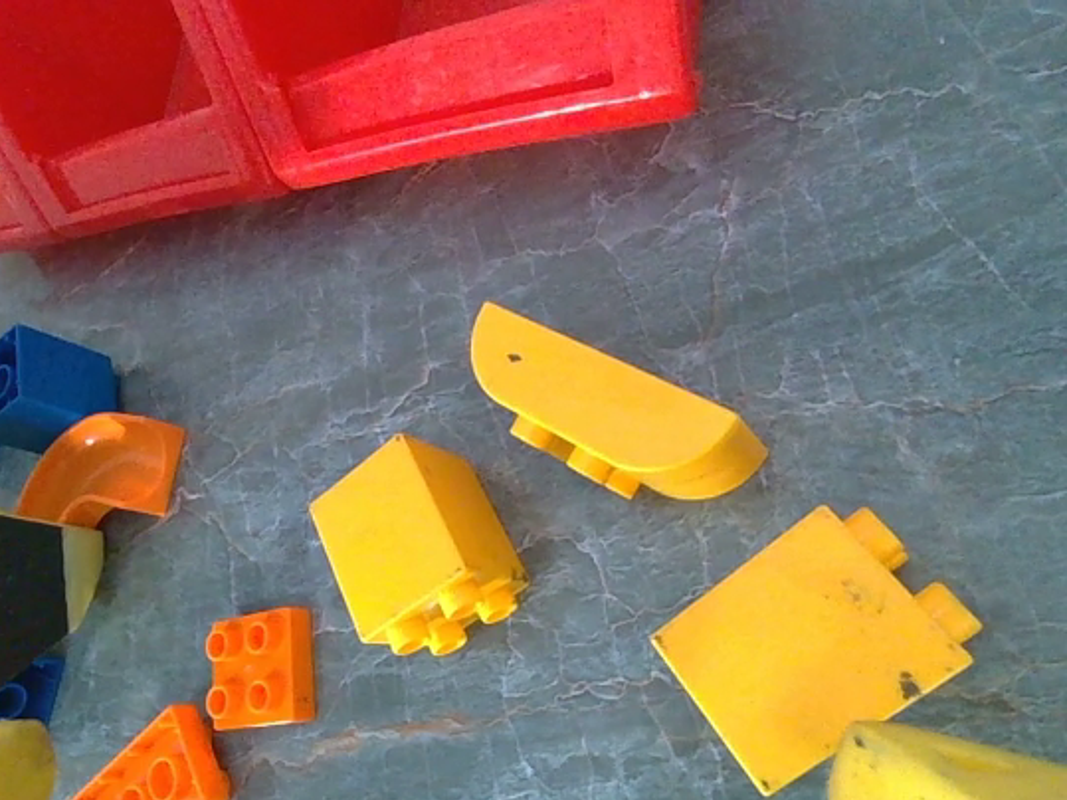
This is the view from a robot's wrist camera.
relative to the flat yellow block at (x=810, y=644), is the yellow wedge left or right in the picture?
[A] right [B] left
B
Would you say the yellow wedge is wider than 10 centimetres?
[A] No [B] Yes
A
